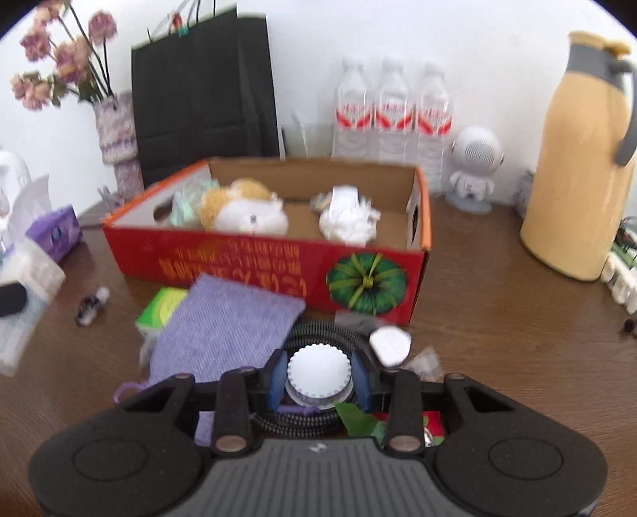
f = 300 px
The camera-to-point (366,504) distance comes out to 4 centimeters.
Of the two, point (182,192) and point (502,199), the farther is point (502,199).
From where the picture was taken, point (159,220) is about 34 centimeters away.
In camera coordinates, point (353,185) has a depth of 38 centimeters.
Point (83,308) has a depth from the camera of 24 centimeters.
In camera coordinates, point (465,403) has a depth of 7 centimeters.
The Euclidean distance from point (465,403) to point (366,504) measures 4 centimeters.
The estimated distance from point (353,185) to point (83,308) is 37 centimeters.
